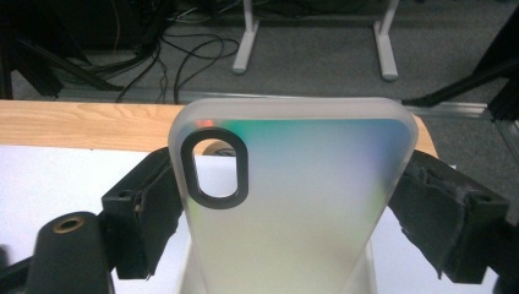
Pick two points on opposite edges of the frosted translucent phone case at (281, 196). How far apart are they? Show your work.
Actual size ≈ 6.2 cm
Edges: (181, 196), (389, 196)
Size in pixels = 389 - 181 = 208 px
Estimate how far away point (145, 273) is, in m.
0.070
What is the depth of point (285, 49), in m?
1.505
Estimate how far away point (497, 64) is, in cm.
97.3
